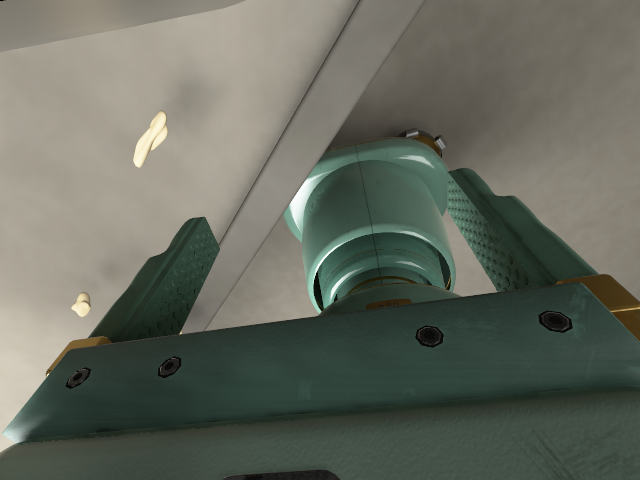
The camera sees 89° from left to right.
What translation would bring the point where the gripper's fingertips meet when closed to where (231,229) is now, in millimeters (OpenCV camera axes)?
(-71, 4, 102)

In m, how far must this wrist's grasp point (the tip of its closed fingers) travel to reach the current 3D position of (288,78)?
0.11

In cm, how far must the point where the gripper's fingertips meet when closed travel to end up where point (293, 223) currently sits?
77.5

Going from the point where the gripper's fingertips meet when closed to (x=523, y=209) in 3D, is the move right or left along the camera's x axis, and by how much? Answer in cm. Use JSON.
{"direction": "right", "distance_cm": 6.3}

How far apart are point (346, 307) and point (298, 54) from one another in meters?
0.33

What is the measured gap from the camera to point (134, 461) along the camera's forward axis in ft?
0.16

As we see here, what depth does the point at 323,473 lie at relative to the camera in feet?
0.14

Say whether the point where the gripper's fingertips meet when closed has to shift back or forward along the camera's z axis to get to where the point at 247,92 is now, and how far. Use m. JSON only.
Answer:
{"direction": "forward", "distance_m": 0.060}

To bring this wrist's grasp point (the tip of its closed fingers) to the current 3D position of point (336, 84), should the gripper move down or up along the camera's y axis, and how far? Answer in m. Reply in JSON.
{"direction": "up", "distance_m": 0.080}

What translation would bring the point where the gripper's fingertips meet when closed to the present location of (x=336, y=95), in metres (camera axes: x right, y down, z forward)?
(0.008, -0.075, 0.046)

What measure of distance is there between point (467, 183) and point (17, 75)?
0.28m

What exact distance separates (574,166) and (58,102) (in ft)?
4.40

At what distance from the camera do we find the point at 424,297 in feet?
1.42

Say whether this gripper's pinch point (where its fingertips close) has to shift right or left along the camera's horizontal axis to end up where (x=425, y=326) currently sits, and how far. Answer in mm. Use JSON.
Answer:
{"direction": "right", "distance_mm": 17}

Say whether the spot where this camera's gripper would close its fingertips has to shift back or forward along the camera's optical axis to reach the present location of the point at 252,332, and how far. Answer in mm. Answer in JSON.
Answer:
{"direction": "back", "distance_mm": 85}

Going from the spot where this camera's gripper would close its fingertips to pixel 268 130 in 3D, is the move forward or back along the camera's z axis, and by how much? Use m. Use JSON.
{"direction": "forward", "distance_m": 0.073}

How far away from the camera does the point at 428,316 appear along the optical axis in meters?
0.06

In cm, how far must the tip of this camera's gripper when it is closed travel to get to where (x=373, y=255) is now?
44.9

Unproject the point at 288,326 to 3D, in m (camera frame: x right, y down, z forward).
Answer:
(-0.006, 0.018, 0.067)

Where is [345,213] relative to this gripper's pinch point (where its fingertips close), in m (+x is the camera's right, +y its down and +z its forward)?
(0.050, -0.041, 0.508)
